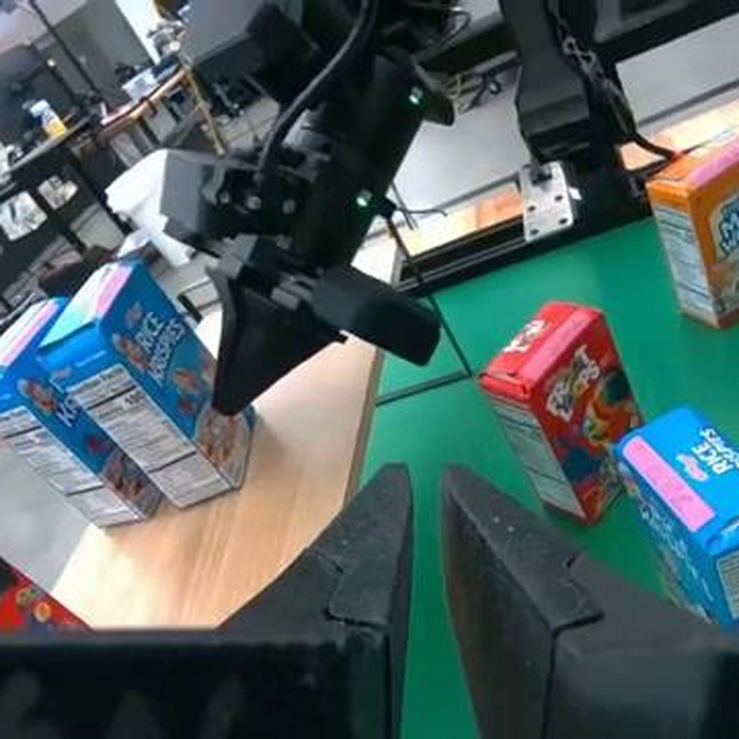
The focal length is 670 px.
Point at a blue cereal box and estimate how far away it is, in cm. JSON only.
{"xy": [27, 411], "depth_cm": 34.6}
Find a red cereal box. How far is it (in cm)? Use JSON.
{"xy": [553, 382], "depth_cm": 36.9}
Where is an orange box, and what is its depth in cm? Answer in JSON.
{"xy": [717, 196], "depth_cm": 43.6}
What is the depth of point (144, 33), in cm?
476.5
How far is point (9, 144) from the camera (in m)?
3.66
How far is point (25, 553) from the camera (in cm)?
246.0
